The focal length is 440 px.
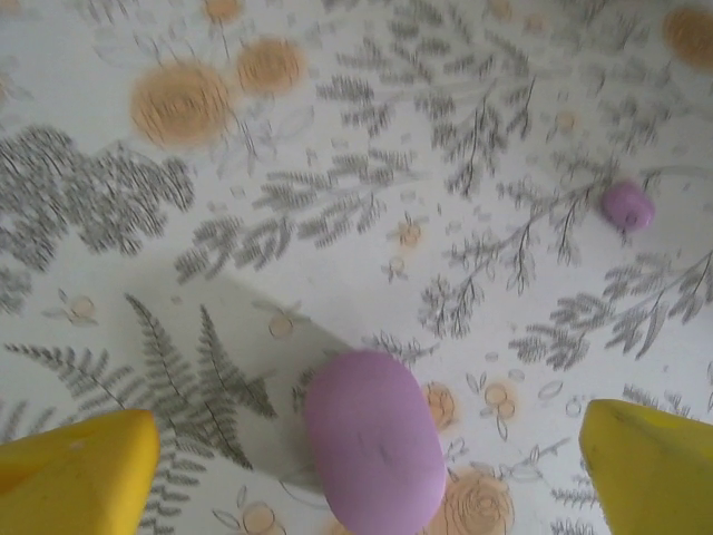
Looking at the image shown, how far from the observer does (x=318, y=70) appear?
0.195 meters

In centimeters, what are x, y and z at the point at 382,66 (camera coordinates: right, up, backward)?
(1.0, 9.3, -19.9)

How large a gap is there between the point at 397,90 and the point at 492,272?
9.2 cm

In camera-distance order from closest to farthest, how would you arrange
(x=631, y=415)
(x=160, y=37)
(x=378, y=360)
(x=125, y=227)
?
(x=631, y=415)
(x=378, y=360)
(x=125, y=227)
(x=160, y=37)

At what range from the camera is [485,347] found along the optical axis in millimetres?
173

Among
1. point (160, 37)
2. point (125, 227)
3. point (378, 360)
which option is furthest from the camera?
point (160, 37)

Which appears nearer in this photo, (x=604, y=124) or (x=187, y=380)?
(x=187, y=380)

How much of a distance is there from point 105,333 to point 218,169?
0.077m

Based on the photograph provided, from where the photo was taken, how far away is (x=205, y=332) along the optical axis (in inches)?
6.42

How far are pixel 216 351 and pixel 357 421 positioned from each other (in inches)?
2.38

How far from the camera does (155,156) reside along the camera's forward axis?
177 mm

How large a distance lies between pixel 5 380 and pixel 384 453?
13.5 cm

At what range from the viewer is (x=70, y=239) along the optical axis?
16.6 cm

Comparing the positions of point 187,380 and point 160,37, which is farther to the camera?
point 160,37

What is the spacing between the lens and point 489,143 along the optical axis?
0.643ft

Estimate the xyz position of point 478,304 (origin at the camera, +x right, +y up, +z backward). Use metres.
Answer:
(0.048, -0.015, -0.177)

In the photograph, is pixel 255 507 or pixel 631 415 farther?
pixel 255 507

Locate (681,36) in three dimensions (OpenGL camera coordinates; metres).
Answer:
(0.167, 0.120, -0.223)

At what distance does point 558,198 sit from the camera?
193 millimetres

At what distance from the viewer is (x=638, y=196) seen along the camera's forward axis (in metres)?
0.183

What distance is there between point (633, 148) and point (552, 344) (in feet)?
0.345

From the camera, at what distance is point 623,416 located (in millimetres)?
81

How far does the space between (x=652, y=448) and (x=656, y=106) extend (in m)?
0.202
